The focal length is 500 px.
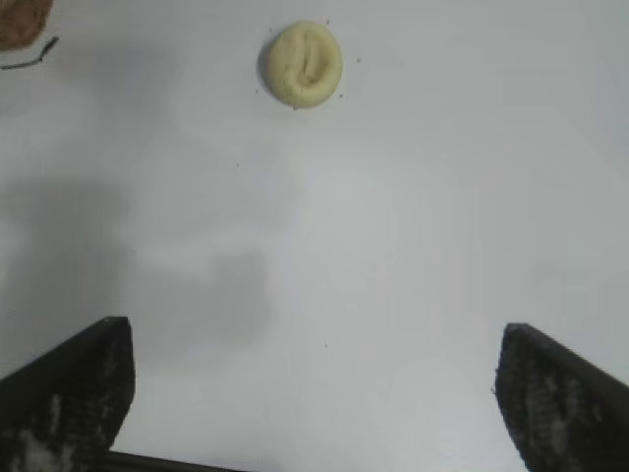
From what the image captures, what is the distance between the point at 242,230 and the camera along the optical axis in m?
0.36

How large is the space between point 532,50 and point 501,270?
7.36 inches

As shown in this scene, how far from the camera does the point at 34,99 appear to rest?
390 millimetres

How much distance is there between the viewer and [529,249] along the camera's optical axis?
364mm

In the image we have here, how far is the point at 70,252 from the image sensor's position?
1.176ft

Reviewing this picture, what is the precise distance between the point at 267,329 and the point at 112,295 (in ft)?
0.36

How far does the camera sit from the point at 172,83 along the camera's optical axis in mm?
397

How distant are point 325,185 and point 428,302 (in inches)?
4.41

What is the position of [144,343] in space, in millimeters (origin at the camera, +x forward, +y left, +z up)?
(341, 116, -80)

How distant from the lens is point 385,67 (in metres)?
0.40

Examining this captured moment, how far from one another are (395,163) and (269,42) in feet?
0.47

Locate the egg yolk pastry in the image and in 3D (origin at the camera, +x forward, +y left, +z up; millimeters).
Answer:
(303, 64), at (379, 11, 121)

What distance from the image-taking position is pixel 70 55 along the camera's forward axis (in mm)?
402

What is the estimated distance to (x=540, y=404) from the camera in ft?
0.34

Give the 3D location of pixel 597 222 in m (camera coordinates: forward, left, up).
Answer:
(0.371, -0.204, 0.002)
